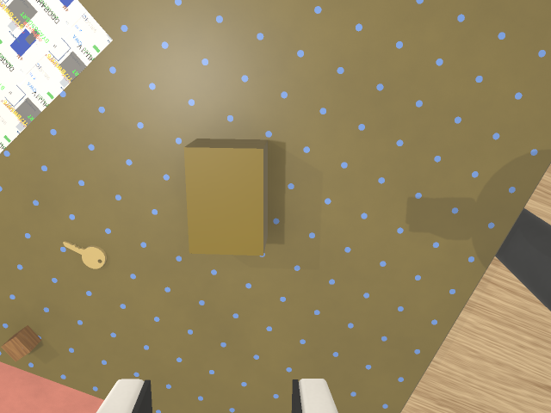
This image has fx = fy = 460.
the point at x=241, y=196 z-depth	14.4 inches.
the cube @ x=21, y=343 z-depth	17.6 inches.
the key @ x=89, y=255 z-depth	17.1 inches.
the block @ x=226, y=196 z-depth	14.4 inches.
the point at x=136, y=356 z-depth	18.5 inches.
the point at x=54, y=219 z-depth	16.9 inches.
